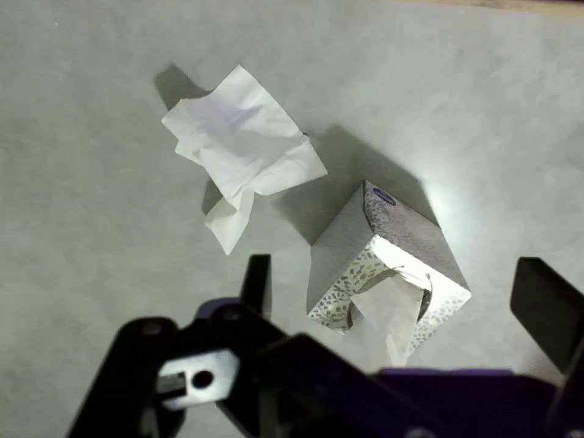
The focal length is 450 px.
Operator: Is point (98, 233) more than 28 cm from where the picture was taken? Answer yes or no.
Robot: Yes.
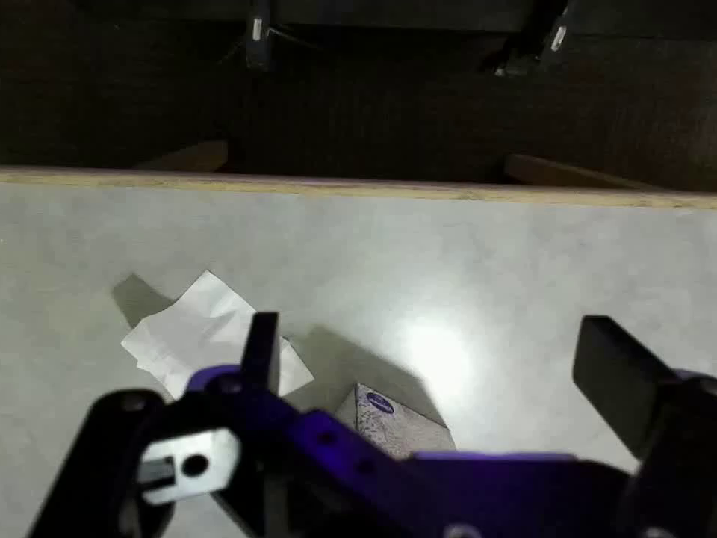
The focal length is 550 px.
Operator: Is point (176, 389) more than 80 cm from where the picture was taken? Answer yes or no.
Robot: No.
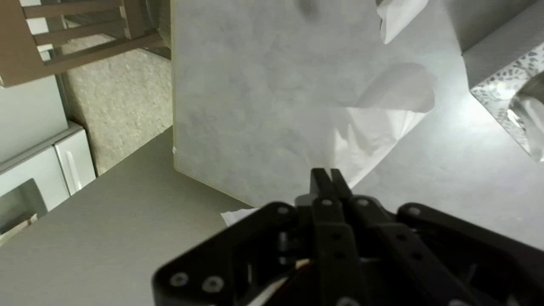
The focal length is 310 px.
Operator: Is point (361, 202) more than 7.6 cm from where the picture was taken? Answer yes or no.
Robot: Yes.
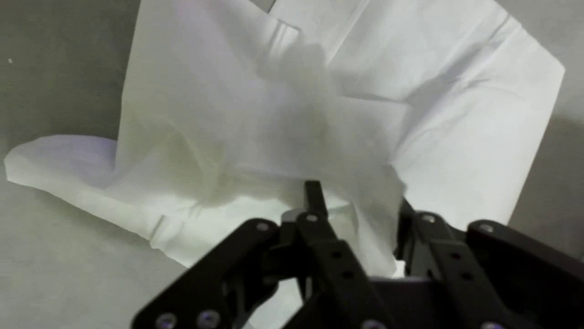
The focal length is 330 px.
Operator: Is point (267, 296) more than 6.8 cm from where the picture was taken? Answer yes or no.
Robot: Yes.
